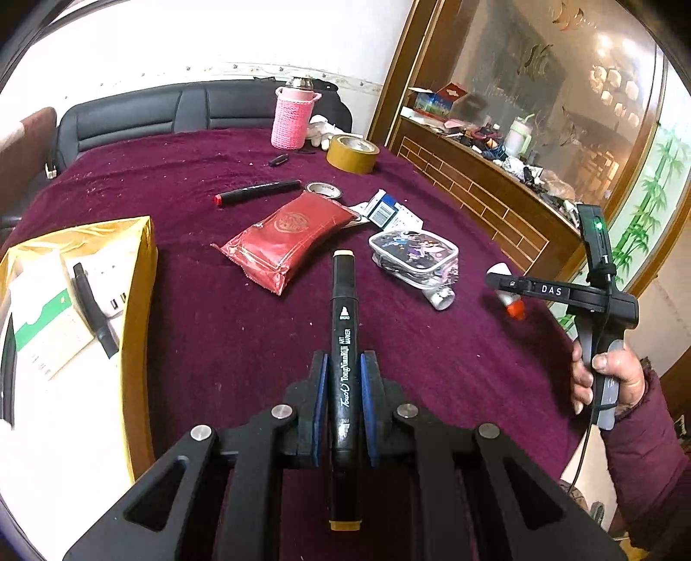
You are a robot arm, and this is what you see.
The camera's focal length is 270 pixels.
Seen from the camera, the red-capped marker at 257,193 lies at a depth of 34.2 centimetres.
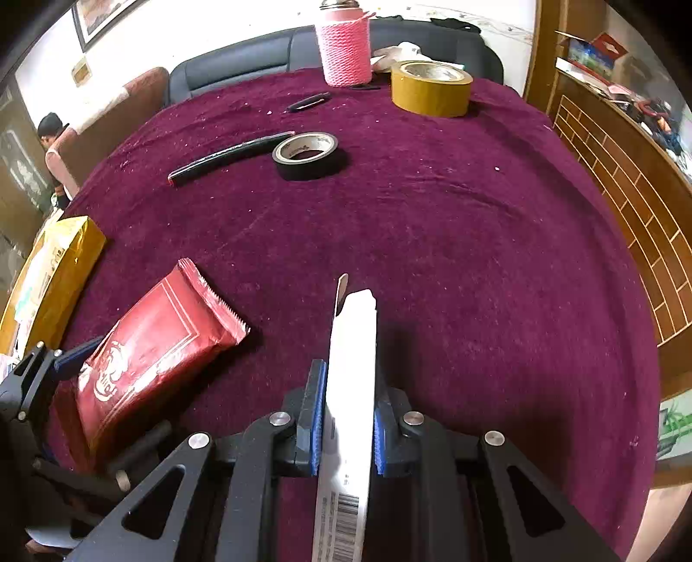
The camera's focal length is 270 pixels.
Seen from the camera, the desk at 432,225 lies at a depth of 16.8 centimetres.
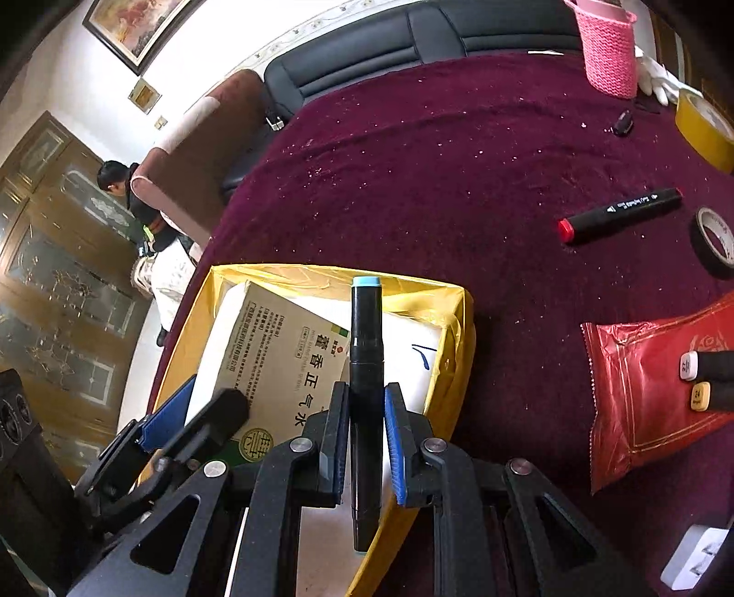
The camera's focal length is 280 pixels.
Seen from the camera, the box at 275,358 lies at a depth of 12.6 centimetres.
